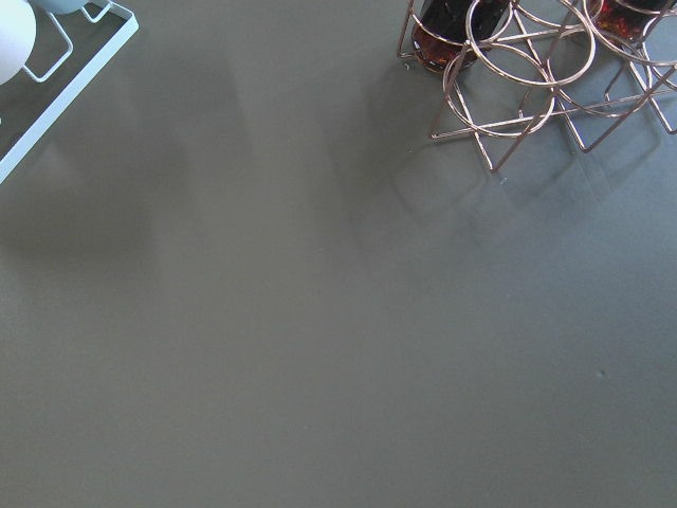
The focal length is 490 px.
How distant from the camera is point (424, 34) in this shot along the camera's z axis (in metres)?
0.41

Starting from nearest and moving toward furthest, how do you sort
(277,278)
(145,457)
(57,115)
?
(145,457), (277,278), (57,115)

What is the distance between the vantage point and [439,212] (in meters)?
0.40

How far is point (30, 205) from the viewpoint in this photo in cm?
37.8

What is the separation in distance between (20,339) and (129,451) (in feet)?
0.37

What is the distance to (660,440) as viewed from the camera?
35.5cm

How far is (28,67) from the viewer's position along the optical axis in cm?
41.6

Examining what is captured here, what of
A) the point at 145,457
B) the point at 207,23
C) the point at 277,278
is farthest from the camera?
the point at 207,23

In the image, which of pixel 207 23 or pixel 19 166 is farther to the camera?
pixel 207 23

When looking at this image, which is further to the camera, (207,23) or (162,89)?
(207,23)

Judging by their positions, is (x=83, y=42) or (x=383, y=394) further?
(x=83, y=42)

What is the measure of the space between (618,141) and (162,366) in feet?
1.41

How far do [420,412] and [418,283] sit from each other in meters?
0.10

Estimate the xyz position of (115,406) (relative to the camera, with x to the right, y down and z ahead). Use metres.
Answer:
(-0.152, 0.102, 0.334)

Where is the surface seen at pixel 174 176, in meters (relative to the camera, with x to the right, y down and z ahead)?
(-0.133, -0.065, 0.396)

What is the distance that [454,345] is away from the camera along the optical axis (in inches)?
14.44

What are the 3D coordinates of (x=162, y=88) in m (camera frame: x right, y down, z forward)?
(-0.152, -0.145, 0.423)

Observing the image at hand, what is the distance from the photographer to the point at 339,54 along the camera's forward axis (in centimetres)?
45.0

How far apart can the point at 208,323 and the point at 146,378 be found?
0.182 feet

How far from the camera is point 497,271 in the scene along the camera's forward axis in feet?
1.28

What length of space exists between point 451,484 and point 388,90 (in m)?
0.32

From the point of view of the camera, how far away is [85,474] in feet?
1.05

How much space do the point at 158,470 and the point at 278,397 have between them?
0.09m
